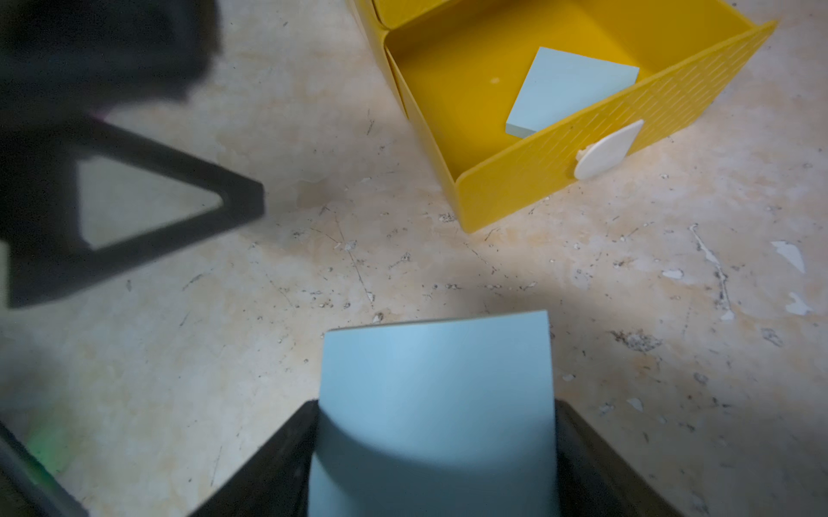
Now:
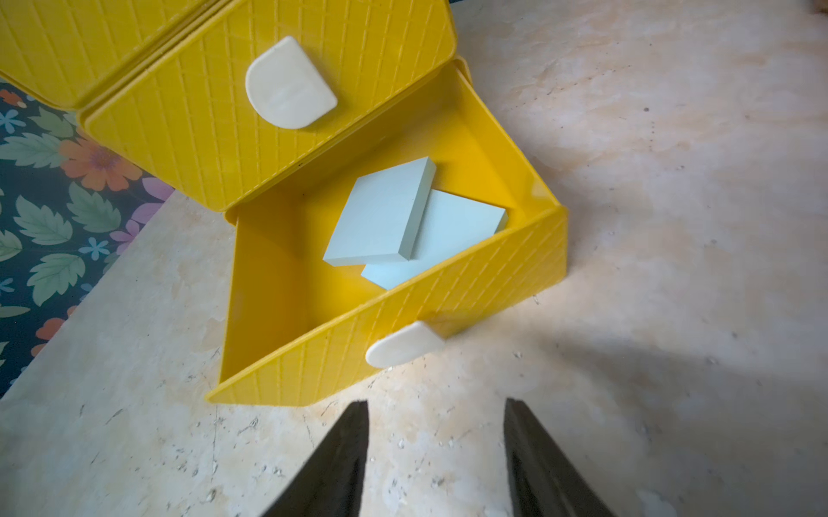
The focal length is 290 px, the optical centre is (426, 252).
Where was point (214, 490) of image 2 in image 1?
[379, 313]
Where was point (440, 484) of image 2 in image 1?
[621, 264]
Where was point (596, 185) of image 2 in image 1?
hidden
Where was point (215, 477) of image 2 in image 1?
[376, 303]
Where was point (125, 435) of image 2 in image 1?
[223, 294]
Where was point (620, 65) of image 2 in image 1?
out of view
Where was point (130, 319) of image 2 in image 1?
[159, 194]
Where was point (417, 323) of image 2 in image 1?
[639, 122]
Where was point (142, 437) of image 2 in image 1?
[250, 291]
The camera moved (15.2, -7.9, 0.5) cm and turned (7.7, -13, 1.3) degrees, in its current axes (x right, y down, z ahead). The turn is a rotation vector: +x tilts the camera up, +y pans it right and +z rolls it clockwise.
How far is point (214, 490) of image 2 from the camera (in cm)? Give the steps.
Match in image 1: (379, 313)
Lens distortion: small, but non-square pixels can throw off triangulation
Estimated depth ~ 18.8 cm
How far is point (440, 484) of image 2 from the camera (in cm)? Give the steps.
Match in image 1: (621, 264)
Lens distortion: small, but non-square pixels can throw off triangulation
Estimated depth ~ 14.1 cm
